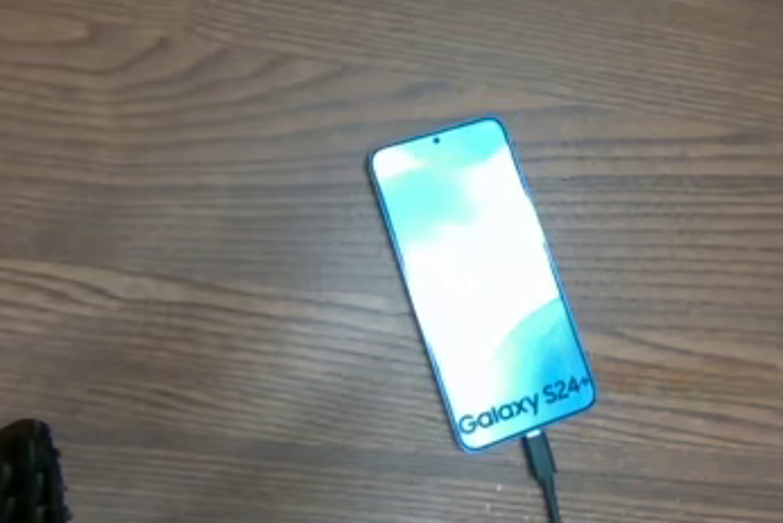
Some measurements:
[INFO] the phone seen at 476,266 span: 15.6 centimetres
